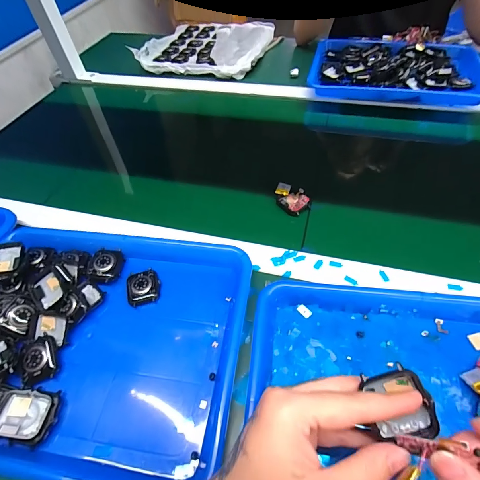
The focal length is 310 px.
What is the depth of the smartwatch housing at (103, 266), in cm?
38.7
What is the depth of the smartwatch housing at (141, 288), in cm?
37.0
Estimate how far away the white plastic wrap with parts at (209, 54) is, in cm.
79.6
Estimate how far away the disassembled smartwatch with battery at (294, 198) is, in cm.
45.5
